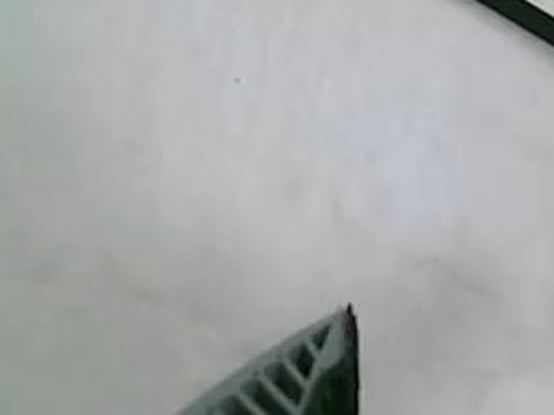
What's the camera's distance to point (272, 285)?
A: 19 centimetres B: 13 centimetres
A
I'm wondering how far point (129, 67) is from point (430, 87).
A: 25 centimetres B: 13 centimetres C: 7 centimetres
C
Estimate the camera's range to point (129, 67).
A: 22 centimetres B: 39 centimetres
A
Would point (182, 371) be more than 31 centimetres from the camera in this shot?
A: No B: Yes
A
